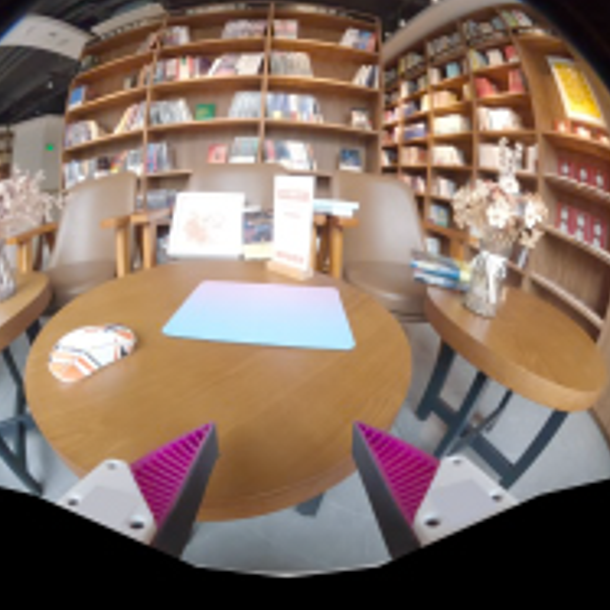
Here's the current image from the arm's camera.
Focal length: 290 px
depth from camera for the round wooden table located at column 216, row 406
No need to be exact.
0.25 m.
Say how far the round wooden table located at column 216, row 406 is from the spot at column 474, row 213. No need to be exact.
0.52 m.
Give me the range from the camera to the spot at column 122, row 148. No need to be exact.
1.68 m.
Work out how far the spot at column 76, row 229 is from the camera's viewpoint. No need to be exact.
0.97 m.
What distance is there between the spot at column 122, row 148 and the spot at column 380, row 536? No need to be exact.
2.75 m.
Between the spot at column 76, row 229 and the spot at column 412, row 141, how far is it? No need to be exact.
3.51 m.
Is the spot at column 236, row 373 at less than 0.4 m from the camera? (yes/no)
Yes.
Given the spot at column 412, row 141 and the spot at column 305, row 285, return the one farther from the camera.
The spot at column 412, row 141.
